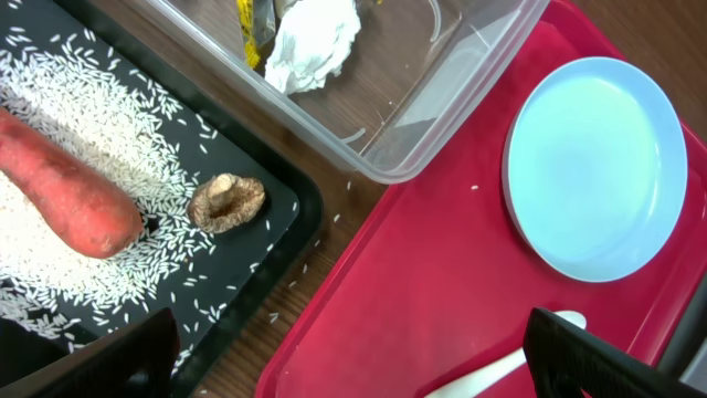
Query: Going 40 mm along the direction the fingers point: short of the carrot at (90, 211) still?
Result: yes
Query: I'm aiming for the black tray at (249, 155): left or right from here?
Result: left
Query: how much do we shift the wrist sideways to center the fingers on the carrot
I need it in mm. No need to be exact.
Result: 138 mm to the left
